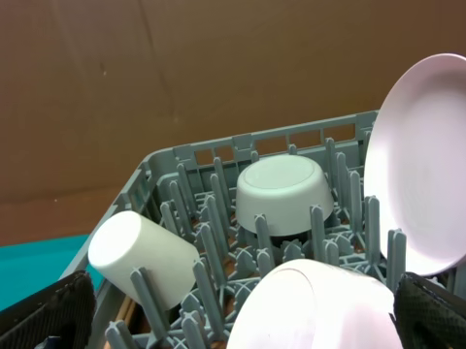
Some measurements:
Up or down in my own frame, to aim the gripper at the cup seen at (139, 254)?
down
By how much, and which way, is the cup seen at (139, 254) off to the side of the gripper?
left by 9.1 cm
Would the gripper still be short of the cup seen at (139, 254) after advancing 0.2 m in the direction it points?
no
